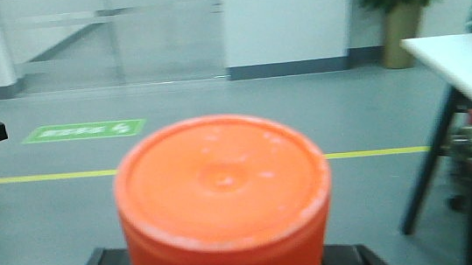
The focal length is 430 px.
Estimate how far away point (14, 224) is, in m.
2.00
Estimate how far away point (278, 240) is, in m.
0.07
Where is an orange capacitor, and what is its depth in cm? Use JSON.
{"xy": [222, 225], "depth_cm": 7.6}
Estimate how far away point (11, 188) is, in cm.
232.8
